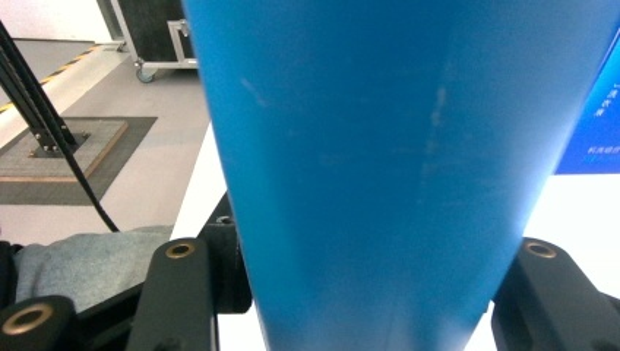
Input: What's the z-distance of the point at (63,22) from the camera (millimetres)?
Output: 2168 mm
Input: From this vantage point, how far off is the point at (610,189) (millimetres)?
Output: 256 mm
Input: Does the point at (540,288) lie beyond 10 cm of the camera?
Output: no
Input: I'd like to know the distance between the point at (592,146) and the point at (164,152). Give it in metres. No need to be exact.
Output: 1.32 m
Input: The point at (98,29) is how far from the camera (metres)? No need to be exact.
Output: 2.17 m
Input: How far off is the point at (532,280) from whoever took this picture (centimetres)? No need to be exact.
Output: 7 cm
